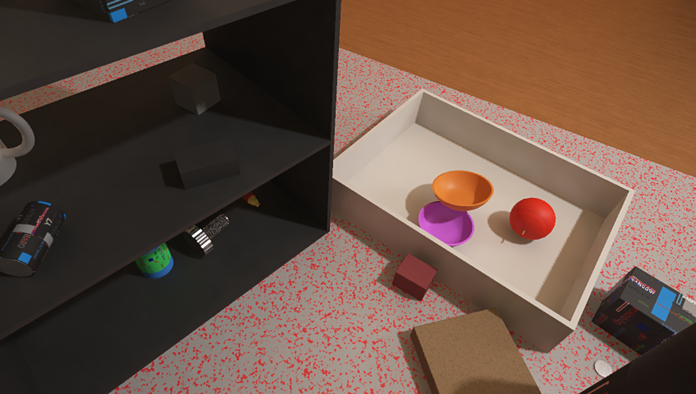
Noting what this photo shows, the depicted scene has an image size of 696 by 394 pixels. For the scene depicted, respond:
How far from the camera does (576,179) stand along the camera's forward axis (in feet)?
2.297

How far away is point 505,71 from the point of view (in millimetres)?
2263

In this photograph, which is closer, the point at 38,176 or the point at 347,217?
the point at 38,176

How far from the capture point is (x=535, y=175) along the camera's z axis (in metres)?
0.746

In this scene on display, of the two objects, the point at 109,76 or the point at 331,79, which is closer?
the point at 331,79

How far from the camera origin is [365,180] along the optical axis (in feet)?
2.404

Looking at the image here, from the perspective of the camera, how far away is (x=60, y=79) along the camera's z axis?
0.255m

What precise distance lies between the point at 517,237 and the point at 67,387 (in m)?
0.649

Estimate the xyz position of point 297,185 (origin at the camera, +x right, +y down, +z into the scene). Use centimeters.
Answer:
(-7.9, -1.7, 64.4)

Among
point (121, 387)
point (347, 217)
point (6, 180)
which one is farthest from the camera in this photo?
point (347, 217)

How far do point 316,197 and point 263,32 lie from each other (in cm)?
23.8

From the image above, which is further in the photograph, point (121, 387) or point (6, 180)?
point (121, 387)

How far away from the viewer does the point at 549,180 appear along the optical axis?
735mm

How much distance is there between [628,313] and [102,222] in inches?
24.78

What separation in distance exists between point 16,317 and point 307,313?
1.044ft

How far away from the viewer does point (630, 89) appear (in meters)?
2.223

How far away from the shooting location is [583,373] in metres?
0.535

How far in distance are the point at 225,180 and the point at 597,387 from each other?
44.9cm

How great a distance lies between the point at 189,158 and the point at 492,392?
17.18 inches

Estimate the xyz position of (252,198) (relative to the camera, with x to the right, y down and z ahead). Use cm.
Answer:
(-15.4, 0.2, 66.5)

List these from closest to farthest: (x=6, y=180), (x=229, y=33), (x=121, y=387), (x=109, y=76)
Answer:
(x=6, y=180), (x=121, y=387), (x=229, y=33), (x=109, y=76)

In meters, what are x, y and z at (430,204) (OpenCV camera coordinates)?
(0.134, 0.013, 0.670)

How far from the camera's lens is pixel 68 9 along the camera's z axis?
30.0cm
